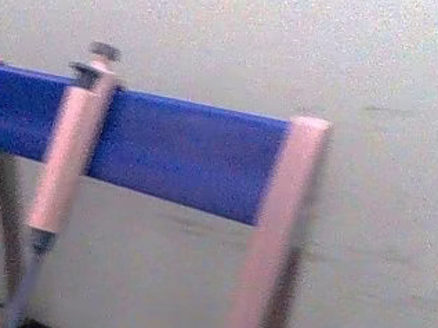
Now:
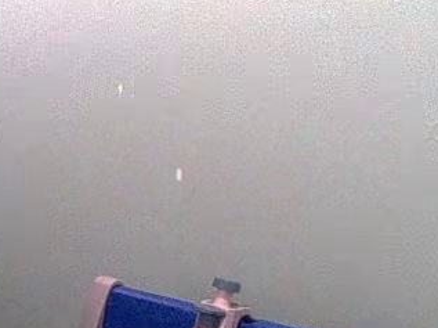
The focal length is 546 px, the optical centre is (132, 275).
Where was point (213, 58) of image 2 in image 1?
out of view
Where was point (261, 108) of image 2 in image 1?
out of view
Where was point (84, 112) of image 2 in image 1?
out of view
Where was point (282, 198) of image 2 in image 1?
[165, 1]
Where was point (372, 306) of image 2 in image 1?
[232, 107]
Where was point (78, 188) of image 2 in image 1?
out of view
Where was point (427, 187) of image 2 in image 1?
out of view
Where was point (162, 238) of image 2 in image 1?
[47, 41]
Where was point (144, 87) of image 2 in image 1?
out of view
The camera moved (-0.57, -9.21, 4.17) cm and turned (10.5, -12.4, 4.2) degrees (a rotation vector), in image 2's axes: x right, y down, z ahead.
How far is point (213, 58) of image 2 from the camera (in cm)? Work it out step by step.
Same point in image 1: out of view, so can't triangulate
Depth ≈ 47.9 cm
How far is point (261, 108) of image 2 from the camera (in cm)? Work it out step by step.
Same point in image 1: out of view, so can't triangulate
Depth ≈ 45.4 cm
